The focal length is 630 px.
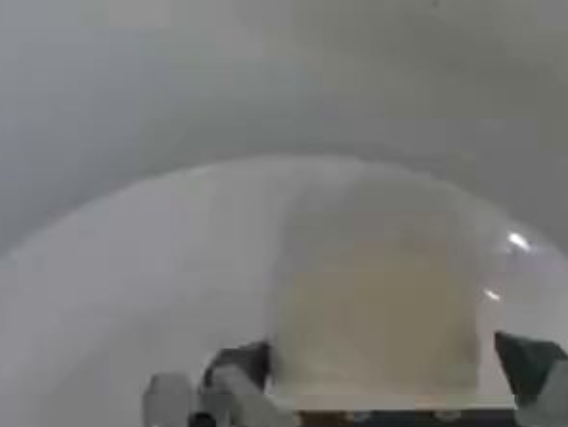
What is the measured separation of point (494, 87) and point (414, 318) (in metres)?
0.100

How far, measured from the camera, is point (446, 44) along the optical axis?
24.3 centimetres

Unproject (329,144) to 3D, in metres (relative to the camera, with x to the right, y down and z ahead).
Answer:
(0.018, -0.026, 0.237)

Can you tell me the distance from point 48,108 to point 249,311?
9.9 centimetres

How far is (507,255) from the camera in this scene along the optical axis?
220 mm

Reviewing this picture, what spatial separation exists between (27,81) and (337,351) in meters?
0.143

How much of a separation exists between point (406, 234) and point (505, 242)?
0.037 m

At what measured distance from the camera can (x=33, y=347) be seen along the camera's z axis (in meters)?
0.211

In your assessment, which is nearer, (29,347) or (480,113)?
(29,347)

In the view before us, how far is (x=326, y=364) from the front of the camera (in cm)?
22.3

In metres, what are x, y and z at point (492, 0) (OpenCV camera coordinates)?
(0.085, -0.087, 0.245)

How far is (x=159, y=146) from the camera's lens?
9.05 inches

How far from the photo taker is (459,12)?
244 mm

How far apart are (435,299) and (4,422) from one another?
150 millimetres

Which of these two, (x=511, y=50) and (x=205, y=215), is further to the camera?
(x=511, y=50)

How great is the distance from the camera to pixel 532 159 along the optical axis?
0.810 ft

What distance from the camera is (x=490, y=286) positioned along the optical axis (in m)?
0.225

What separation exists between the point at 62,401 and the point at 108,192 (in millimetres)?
71

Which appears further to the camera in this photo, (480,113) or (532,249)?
(480,113)

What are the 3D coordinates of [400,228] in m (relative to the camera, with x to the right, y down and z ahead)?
(0.042, 0.005, 0.220)

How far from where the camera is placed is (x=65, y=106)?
0.743ft
